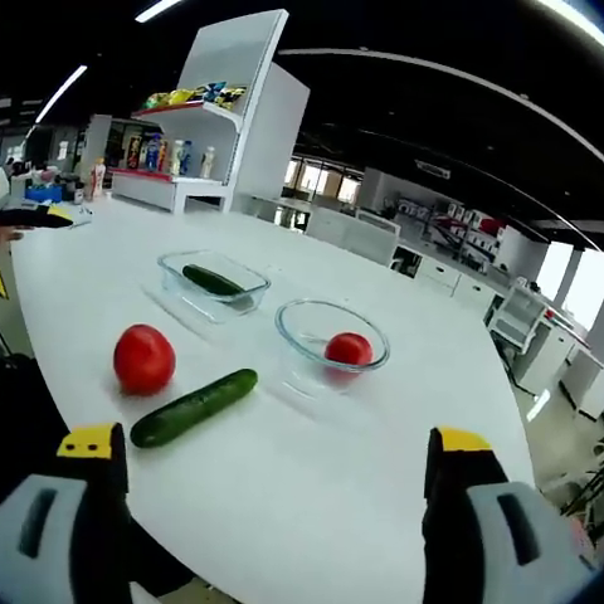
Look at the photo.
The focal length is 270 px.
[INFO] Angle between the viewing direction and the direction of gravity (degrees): 66
